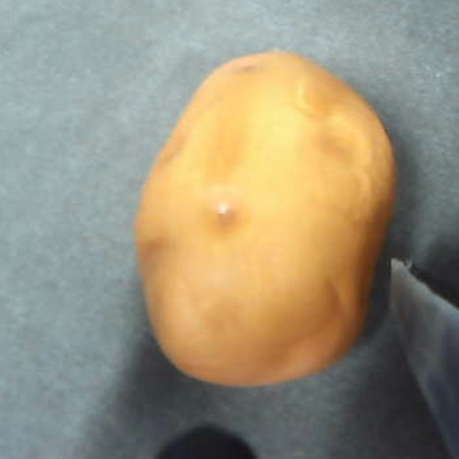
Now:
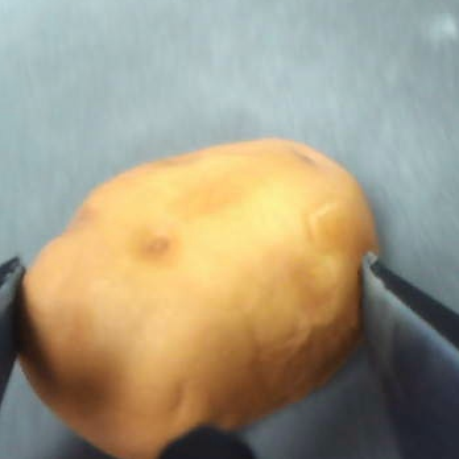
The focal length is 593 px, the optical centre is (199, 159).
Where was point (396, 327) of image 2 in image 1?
on the gripper
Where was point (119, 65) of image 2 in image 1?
[70, 24]
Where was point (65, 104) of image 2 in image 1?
[26, 72]
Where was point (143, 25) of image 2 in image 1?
out of view
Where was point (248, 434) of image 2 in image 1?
hidden
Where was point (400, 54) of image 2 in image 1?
out of view
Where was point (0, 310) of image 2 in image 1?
on the gripper
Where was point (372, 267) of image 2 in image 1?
on the gripper
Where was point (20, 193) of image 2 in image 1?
out of view
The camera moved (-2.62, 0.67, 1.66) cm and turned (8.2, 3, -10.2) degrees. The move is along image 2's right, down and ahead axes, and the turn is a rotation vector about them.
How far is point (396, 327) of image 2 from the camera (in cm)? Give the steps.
In image 1: it moves with the camera, so can't triangulate
Depth ≈ 11.1 cm
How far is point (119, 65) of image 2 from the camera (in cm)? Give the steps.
In image 1: (70, 24)
Lens distortion: small
Without the rotation = (70, 24) rotated by (-8.2, -3, 10.2) degrees = (59, 87)
Disparity in x = 59 - 119 = -60 px
Pixels from centre = 59 - 199 = -140 px
Depth = (focal length * move right - pixels from centre * move ahead) / disparity = (593 * (-2.62) - (-140) * 1.66) / (-60) = (-1553.66 - (-232.4)) / (-60) = -1321.26 / (-60) = 22.0 cm
